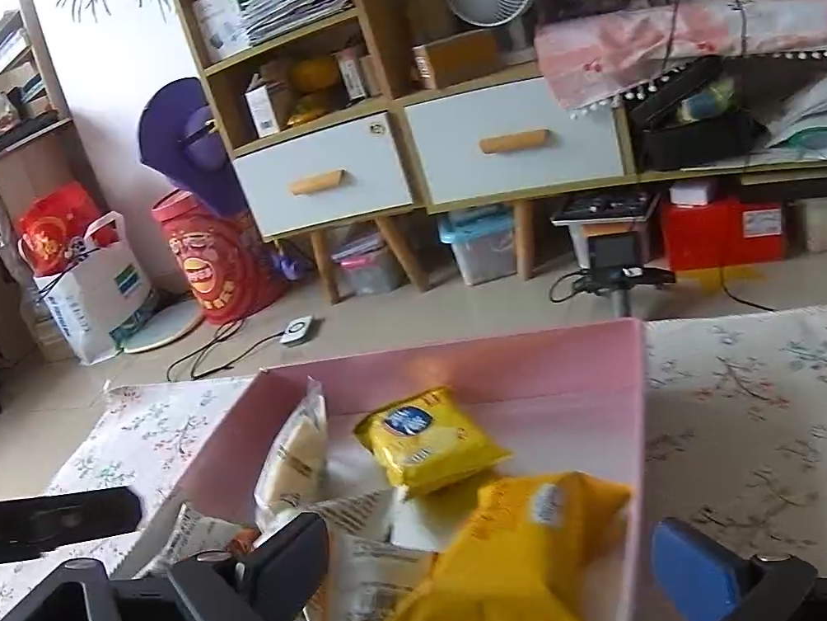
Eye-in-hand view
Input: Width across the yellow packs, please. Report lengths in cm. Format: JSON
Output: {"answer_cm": 5.4}
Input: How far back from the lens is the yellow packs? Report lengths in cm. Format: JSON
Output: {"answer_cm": 32.1}
